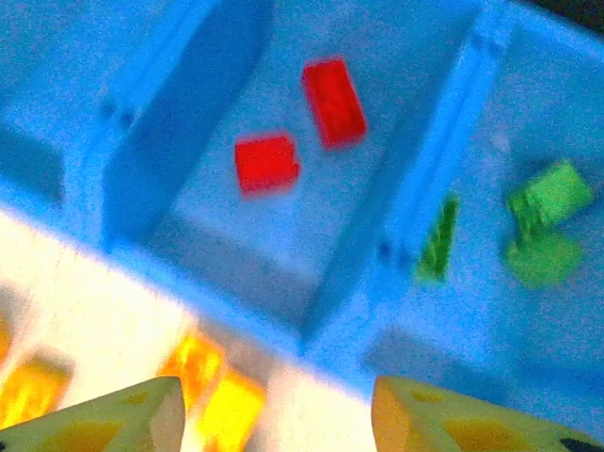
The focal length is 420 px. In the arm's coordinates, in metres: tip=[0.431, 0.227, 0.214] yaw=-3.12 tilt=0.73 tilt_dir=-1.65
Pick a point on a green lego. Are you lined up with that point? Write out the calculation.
Green lego: pixel (432, 267)
Where the gripper would land, going straight down: (251, 369)
Error right in the image ≈ 0.124 m
Error up in the image ≈ 0.066 m
Image right, in the arm's axes = (cos(yaw), sin(yaw)) = (cos(-3.12), sin(-3.12)) = (-1.000, -0.022)
Image up, in the arm's axes = (-sin(yaw), cos(yaw)) = (0.022, -1.000)
Move = error right × image right + error up × image up = 0.124 × (-1.000, -0.022) + 0.066 × (0.022, -1.000) = (-0.123, -0.069) m
New position = tip + move = (0.431, 0.227) + (-0.123, -0.069) = (0.308, 0.158) m
Length of the move = √((-0.123)² + (-0.069)²) = 0.141 m
Lined up (within 0.02 m)? 0.141 ≥ 0.02, so no
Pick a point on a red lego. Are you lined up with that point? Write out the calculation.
Red lego: pixel (330, 93)
Where the gripper would land, going straight down: (251, 369)
Error right in the image ≈ 0.057 m
Error up in the image ≈ 0.199 m
Image right, in the arm's axes = (cos(yaw), sin(yaw)) = (cos(-3.12), sin(-3.12)) = (-1.000, -0.022)
Image up, in the arm's axes = (-sin(yaw), cos(yaw)) = (0.022, -1.000)
Move = error right × image right + error up × image up = 0.057 × (-1.000, -0.022) + 0.199 × (0.022, -1.000) = (-0.053, -0.200) m
New position = tip + move = (0.431, 0.227) + (-0.053, -0.200) = (0.378, 0.027) m
Length of the move = √((-0.053)² + (-0.200)²) = 0.207 m
Lined up (within 0.02 m)? 0.207 ≥ 0.02, so no
